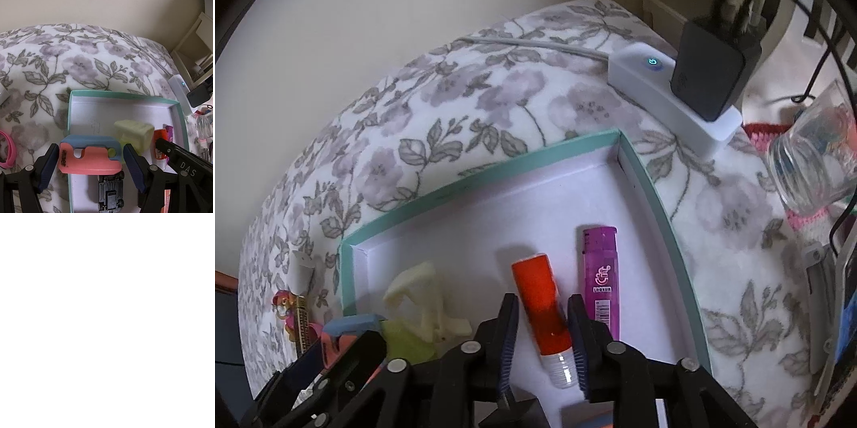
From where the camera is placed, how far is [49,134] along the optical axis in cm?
14.7

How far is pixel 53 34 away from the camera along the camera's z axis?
239mm

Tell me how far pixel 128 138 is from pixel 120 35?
324 millimetres

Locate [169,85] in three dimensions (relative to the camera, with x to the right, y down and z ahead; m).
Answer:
(0.176, -0.060, 0.280)

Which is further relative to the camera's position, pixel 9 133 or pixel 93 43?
pixel 93 43

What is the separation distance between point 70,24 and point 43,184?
395 mm

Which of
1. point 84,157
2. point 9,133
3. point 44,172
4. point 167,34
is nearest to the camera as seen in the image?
point 44,172

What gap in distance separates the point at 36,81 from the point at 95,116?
0.124 m

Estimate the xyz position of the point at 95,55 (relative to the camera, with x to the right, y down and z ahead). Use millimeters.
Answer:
(-22, -117, 240)

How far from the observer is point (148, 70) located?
27.4cm

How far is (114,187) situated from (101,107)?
124 millimetres

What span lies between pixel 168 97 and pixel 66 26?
35.3 centimetres

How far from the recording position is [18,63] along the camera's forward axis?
17.7 centimetres

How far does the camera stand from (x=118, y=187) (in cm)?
12.1

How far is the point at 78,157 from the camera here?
4.10 inches

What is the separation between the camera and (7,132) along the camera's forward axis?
12.5 cm

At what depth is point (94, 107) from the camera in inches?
7.16

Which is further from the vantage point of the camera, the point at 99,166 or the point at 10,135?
the point at 10,135

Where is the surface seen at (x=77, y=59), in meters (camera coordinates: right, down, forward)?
(-0.059, -0.100, 0.219)

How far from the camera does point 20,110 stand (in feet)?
0.478

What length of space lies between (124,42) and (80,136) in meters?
0.301

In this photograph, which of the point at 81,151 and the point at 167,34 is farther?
the point at 167,34

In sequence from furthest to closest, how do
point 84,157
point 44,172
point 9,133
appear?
point 9,133
point 84,157
point 44,172
